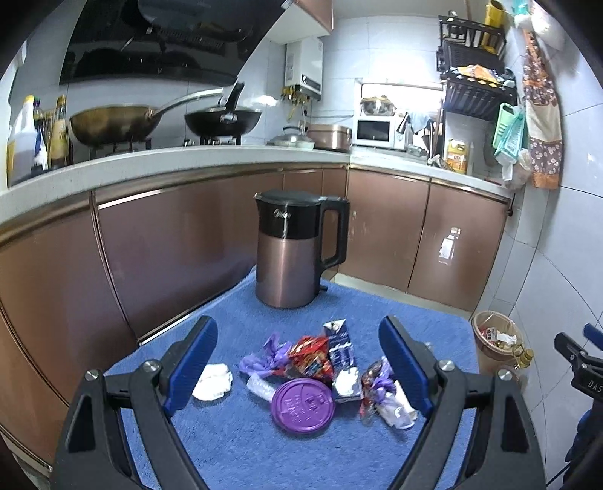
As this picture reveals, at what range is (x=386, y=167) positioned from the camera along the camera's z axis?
3.450ft

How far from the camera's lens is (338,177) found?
1.10 metres

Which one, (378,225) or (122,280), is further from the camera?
(378,225)

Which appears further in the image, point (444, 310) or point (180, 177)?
point (444, 310)

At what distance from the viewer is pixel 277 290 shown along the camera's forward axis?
1.546 feet

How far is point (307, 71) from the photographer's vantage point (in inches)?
49.34

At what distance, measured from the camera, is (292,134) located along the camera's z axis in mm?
1259

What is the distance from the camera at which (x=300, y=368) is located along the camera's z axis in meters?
0.30

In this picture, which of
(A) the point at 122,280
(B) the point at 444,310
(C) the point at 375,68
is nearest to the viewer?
(A) the point at 122,280

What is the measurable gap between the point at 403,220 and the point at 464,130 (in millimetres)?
908

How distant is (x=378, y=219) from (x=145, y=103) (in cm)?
125.4

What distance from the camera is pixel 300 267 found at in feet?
1.55

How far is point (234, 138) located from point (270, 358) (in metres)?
0.81

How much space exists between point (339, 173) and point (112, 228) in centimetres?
101.2

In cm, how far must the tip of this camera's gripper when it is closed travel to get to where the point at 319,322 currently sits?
36.1

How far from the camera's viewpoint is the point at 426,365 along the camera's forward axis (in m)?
0.07

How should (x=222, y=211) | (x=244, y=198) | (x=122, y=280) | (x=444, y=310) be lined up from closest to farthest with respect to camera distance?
(x=122, y=280)
(x=222, y=211)
(x=244, y=198)
(x=444, y=310)

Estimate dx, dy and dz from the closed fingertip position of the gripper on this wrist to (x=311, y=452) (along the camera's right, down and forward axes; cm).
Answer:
(1.7, 22.0, 8.6)

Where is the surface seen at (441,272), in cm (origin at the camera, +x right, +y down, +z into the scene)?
(76.2, 9.8, 106.2)

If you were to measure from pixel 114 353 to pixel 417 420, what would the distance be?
1.913 ft

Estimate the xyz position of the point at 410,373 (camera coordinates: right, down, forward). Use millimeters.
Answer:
(44, 47, 75)

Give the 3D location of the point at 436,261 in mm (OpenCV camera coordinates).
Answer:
(726, 40, 1062)

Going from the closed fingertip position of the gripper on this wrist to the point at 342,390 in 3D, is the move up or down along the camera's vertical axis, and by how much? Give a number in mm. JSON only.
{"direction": "down", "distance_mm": 155}

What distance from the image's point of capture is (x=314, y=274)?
0.50m

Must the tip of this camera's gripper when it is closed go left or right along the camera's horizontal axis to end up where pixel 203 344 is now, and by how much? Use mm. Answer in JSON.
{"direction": "left", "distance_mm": 43}

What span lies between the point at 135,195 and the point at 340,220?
40.6 cm
